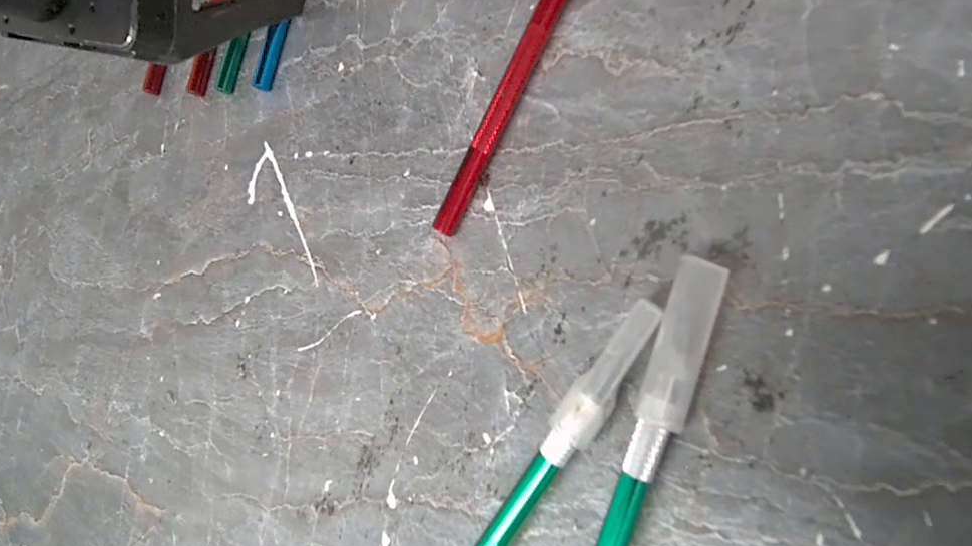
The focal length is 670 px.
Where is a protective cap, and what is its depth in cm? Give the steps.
Pixel: (588, 405)
Edge pixels: (551, 462), (650, 302)
Span in the image = sqrt((650 - 551)^2 + (462 - 302)^2) = 188 px
Actual span ≈ 4.7 cm
Depth = focal length * actual span / span in the image = 670 * 4.7 / 188 = 16.8 cm
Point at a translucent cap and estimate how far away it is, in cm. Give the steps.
Pixel: (674, 363)
Edge pixels: (657, 423), (706, 261)
Span in the image = sqrt((706 - 657)^2 + (423 - 261)^2) = 169 px
Actual span ≈ 3.9 cm
Depth = focal length * actual span / span in the image = 670 * 3.9 / 169 = 15.5 cm
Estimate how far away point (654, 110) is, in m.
0.190
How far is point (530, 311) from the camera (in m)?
0.200
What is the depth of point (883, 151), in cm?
15.7
